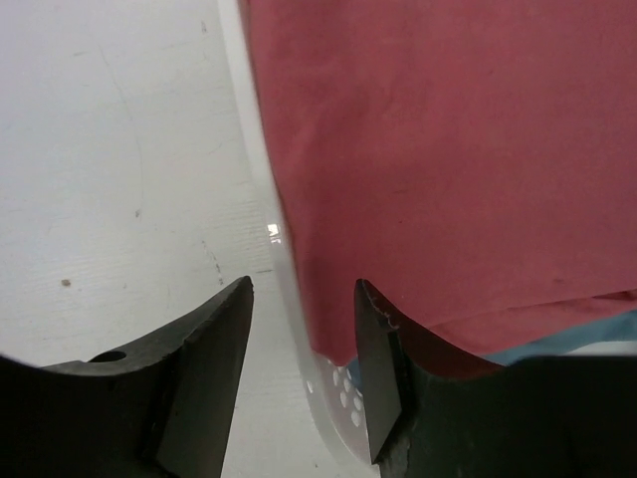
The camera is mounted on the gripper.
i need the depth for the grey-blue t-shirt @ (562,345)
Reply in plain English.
The camera is 203 mm from the grey-blue t-shirt @ (562,345).
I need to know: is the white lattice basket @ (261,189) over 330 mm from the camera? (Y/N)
N
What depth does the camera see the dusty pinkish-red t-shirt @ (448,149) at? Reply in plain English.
Somewhere near 193 mm.
